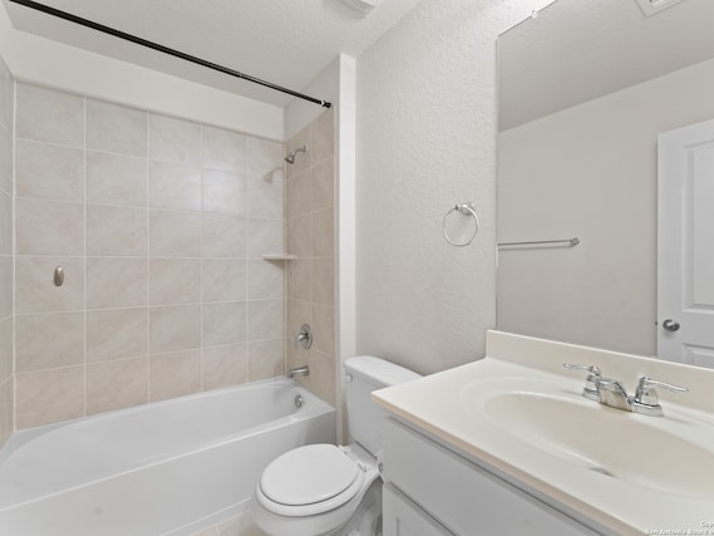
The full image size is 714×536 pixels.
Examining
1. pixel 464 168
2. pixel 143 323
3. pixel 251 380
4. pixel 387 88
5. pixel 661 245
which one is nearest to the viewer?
pixel 661 245

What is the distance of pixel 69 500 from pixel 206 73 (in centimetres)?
212

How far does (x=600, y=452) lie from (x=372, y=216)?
123cm

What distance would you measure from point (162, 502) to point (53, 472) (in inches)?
23.3

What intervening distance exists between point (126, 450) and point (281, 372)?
97cm

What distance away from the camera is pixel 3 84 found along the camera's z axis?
1388 millimetres

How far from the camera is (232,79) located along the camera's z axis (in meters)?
1.91

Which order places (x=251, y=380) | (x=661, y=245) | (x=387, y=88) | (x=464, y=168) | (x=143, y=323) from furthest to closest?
(x=251, y=380), (x=143, y=323), (x=387, y=88), (x=464, y=168), (x=661, y=245)

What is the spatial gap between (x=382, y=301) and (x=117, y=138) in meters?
1.73

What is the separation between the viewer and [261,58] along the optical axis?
5.69 feet

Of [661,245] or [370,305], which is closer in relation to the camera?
[661,245]

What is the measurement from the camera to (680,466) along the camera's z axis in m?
0.61

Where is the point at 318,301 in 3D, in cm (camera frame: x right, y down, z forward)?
(-24, 21, 194)

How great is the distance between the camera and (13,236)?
5.00 feet

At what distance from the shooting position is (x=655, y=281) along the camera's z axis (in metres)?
0.79

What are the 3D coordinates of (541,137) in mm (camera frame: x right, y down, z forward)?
(579, -410, 1012)

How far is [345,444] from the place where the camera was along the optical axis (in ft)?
5.64

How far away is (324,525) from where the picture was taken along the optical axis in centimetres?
104

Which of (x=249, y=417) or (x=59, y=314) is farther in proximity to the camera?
(x=249, y=417)

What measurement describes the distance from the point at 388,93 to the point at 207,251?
143cm

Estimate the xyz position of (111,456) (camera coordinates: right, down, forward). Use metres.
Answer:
(-1.30, 0.99, 1.65)

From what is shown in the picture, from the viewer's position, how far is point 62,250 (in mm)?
1632

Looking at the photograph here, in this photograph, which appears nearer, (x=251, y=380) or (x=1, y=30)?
(x=1, y=30)
